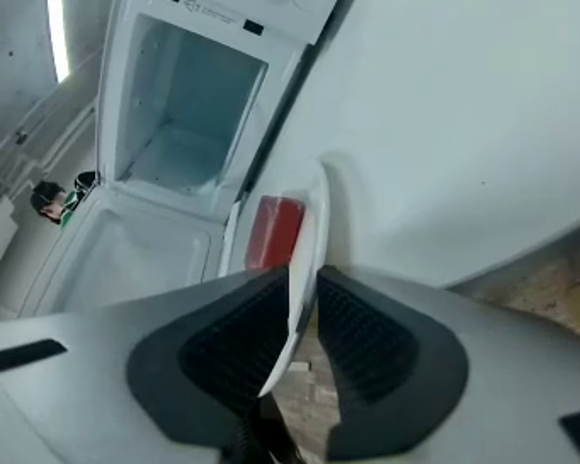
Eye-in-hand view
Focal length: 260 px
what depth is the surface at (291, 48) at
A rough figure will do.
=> 24 cm.
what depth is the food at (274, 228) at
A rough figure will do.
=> 16 cm.
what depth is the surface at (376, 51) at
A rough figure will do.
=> 14 cm.
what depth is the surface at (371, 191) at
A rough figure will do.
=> 12 cm.
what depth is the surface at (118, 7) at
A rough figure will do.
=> 19 cm.
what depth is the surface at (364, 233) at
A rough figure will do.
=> 12 cm.
